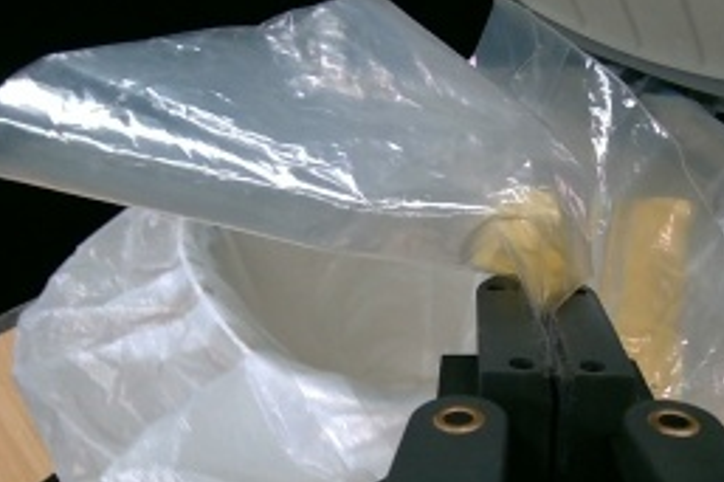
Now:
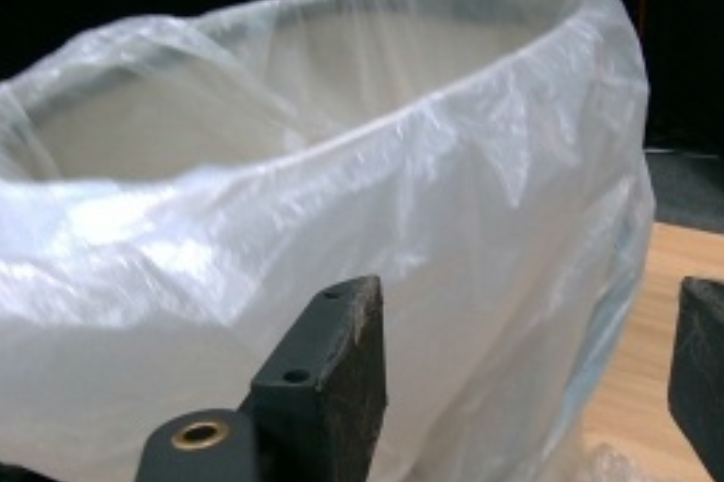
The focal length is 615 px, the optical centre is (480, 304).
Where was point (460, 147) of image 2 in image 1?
hidden
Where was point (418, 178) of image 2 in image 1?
hidden
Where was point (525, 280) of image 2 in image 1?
hidden
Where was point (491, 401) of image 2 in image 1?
out of view
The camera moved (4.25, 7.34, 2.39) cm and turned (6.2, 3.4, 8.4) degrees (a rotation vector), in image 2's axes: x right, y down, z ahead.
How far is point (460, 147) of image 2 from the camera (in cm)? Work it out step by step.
Match in image 1: hidden, so can't triangulate
Depth by eye ≈ 14.8 cm
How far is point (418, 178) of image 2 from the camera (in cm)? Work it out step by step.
Match in image 1: hidden, so can't triangulate
Depth by eye ≈ 14.1 cm
